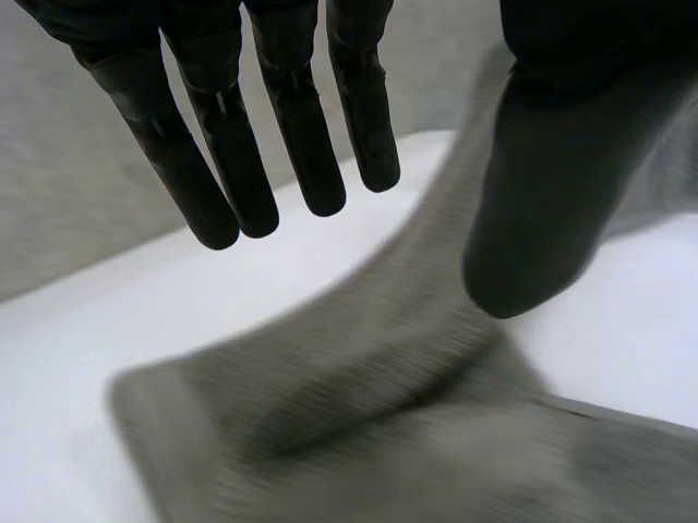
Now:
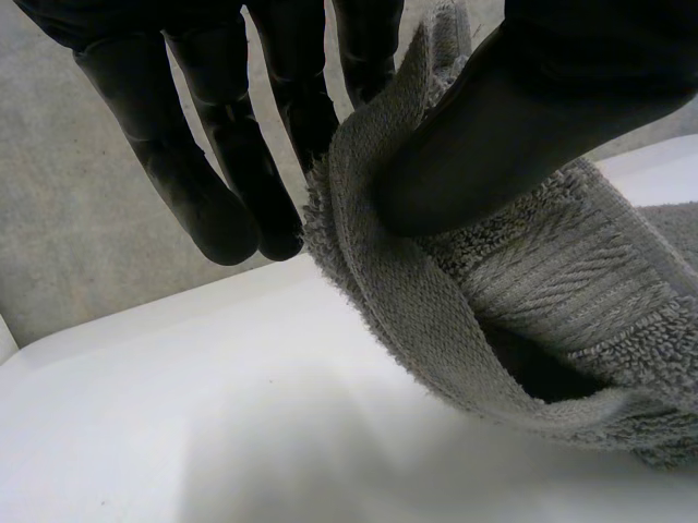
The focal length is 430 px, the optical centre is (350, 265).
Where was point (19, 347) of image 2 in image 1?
out of view
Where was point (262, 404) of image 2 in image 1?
out of view
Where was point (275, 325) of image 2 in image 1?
out of view
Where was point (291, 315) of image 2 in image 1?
[8, 374]
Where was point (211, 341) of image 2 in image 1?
out of view
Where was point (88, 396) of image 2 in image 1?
out of view
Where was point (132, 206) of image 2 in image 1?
out of view
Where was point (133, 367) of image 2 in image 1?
out of view
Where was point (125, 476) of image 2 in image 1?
out of view
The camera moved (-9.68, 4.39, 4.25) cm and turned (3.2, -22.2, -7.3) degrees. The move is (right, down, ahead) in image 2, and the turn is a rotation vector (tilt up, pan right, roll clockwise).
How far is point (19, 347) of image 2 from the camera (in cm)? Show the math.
In image 1: out of view, so can't triangulate
Depth: about 58.8 cm
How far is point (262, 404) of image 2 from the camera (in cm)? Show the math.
In image 1: out of view, so can't triangulate
Depth: about 28.5 cm
